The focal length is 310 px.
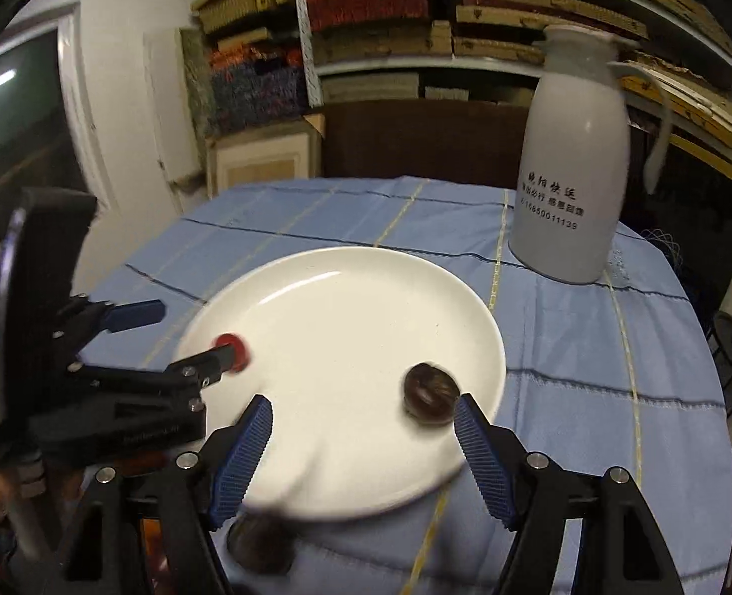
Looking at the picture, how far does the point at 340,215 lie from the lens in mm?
473

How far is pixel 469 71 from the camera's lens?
84.8 cm

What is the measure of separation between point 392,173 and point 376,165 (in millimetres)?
70

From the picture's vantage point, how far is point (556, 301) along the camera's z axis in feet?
0.930

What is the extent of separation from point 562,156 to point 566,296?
0.151 meters

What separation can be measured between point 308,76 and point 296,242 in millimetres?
1005

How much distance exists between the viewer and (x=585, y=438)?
16.6cm

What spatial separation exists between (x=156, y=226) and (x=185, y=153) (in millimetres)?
384

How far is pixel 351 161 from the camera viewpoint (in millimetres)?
1125

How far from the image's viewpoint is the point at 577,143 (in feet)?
0.737

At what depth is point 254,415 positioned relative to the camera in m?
0.094

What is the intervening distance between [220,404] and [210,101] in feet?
5.355

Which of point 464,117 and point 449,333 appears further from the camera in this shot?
point 464,117

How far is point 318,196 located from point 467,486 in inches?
20.40

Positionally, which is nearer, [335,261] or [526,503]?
[526,503]

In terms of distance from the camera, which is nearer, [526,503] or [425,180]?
[526,503]

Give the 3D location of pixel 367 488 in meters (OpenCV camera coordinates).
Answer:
(0.001, 0.109, 0.152)

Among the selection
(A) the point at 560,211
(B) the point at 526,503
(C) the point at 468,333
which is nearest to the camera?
(B) the point at 526,503

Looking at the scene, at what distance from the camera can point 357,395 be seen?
0.215 metres

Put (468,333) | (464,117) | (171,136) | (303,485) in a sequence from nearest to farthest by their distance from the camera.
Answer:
1. (303,485)
2. (468,333)
3. (464,117)
4. (171,136)

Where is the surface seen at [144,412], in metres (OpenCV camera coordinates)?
(-0.091, 0.045, 0.096)

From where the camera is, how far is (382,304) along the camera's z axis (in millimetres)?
287

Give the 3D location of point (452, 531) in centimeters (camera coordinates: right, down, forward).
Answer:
(5.1, 13.5, 13.7)
